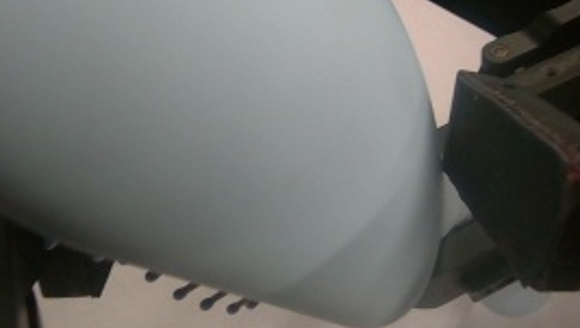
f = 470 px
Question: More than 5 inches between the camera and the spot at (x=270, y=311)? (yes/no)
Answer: Yes

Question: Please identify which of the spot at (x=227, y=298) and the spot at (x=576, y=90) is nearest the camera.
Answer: spot at (x=576, y=90)

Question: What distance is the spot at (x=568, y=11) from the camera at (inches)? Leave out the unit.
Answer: 5.6

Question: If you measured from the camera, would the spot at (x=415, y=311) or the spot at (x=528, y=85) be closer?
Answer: spot at (x=528, y=85)

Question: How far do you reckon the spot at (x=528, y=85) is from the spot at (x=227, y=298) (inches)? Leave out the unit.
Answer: 5.1

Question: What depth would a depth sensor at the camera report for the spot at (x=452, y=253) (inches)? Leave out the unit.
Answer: 4.6

